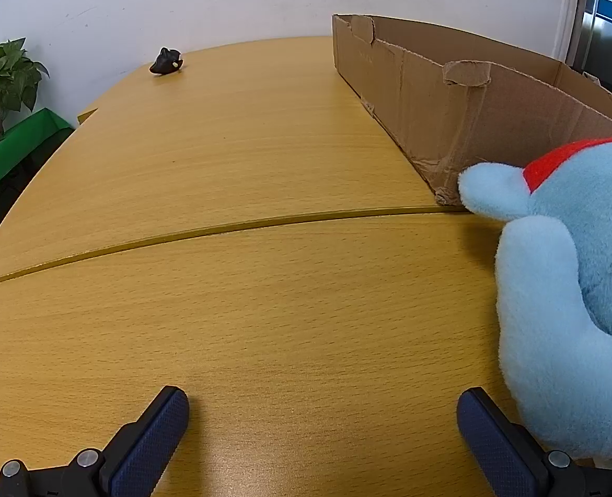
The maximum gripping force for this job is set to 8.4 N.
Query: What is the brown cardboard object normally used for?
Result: It is normally used for holding, storing or transporting items.
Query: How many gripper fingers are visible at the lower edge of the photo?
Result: Two gripper fingers
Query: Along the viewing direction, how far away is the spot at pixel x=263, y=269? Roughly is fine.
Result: 156 millimetres
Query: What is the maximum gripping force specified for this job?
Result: 8.4 N
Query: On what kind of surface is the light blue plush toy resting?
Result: It is resting on a table with a wood-grain finish.
